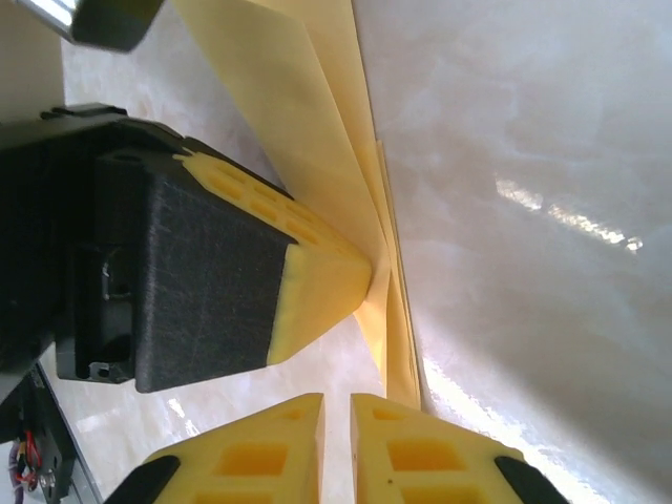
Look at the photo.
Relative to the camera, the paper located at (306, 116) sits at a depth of 14.7 cm.
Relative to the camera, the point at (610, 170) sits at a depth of 9.1 cm.
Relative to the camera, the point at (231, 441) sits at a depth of 6.9 cm.
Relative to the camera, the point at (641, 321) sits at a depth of 8.8 cm.
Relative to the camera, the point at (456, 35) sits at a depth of 11.2 cm.
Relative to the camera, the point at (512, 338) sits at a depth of 10.5 cm.
